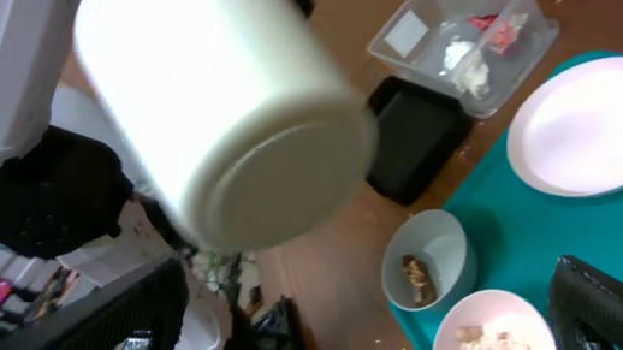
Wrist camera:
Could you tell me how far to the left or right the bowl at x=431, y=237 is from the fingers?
0.079 m to the right
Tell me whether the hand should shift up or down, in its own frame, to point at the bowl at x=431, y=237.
down
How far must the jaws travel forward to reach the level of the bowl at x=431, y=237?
0.326 m
